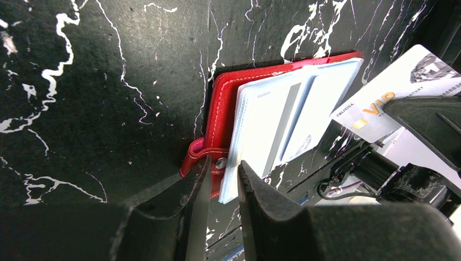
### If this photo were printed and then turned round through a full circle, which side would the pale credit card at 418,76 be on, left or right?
Right

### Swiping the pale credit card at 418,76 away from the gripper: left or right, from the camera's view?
Right

